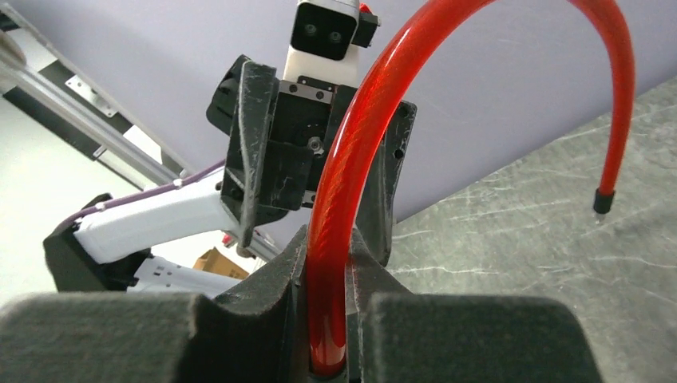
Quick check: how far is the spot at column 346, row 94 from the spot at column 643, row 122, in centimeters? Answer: 42.9cm
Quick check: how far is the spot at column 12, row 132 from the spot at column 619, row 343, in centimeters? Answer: 299.6cm
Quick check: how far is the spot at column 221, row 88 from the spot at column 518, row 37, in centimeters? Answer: 41.1cm
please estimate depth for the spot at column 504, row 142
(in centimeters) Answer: 57.4cm
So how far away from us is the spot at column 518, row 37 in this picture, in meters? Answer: 0.480m
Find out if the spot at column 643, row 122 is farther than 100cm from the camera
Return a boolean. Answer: False
